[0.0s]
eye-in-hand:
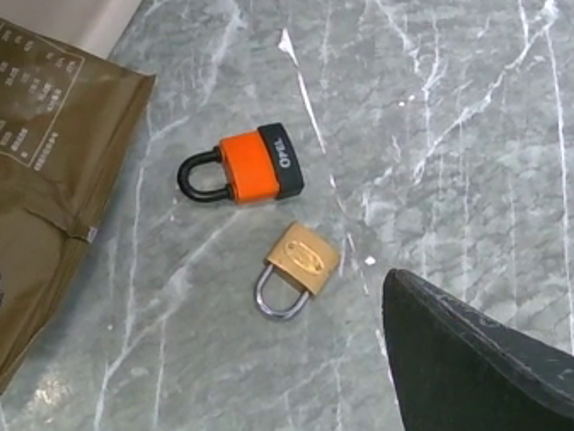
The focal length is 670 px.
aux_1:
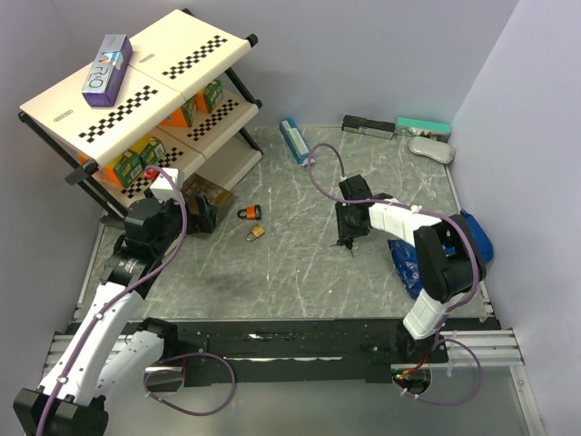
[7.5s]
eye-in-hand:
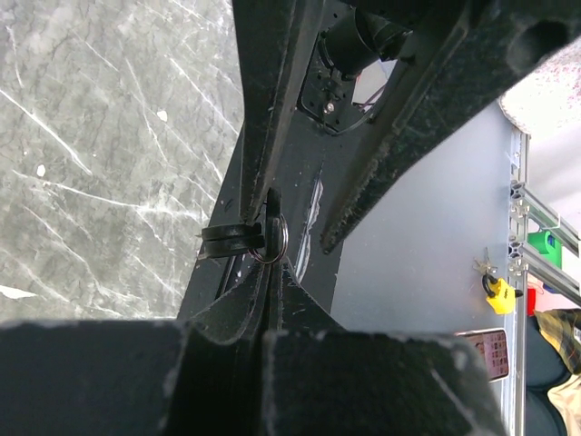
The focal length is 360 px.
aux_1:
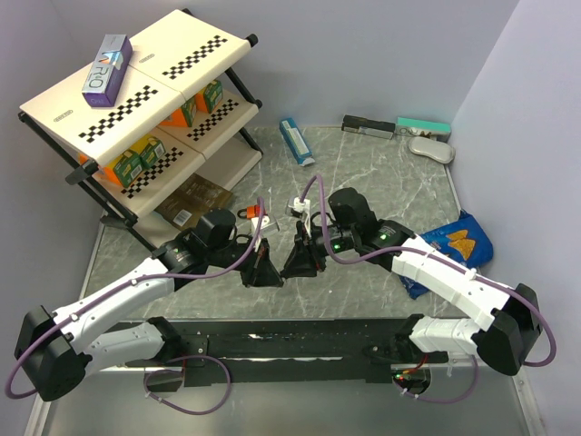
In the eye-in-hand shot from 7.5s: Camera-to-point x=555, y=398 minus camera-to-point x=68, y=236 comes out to 47.9 centimeters.
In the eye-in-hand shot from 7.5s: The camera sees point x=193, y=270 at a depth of 31.4 centimeters.
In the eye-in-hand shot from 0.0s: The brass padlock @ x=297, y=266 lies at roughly 39.7 centimeters from the camera.
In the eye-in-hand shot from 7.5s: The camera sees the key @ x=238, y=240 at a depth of 13.0 centimeters.
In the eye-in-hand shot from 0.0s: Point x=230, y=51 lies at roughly 45.2 centimeters from the camera.
